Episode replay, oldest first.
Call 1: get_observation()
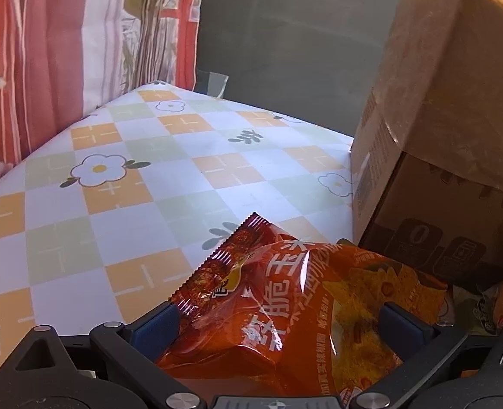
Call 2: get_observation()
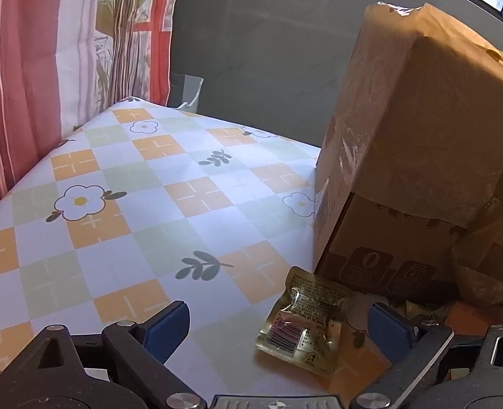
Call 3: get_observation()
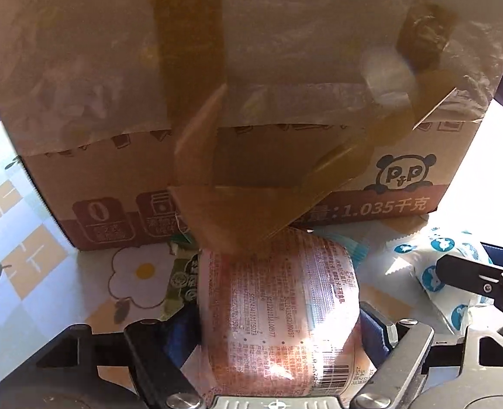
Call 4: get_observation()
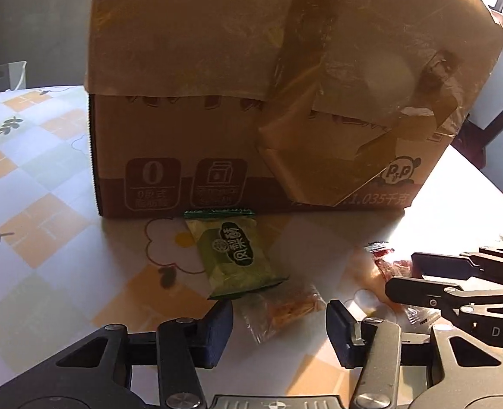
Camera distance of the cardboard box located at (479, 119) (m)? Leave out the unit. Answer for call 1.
0.154

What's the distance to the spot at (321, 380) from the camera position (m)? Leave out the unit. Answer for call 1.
0.108

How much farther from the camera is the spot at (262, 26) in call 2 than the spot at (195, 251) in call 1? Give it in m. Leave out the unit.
0.991

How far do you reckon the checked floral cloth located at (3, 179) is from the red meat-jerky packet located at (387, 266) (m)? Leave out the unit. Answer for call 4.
0.325

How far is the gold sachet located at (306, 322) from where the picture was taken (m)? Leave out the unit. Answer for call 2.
0.232

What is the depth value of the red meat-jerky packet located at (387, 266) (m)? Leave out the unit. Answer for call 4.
0.228

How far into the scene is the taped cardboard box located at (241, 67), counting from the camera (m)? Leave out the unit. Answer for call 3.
0.135

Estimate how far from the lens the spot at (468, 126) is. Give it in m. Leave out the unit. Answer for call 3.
0.172

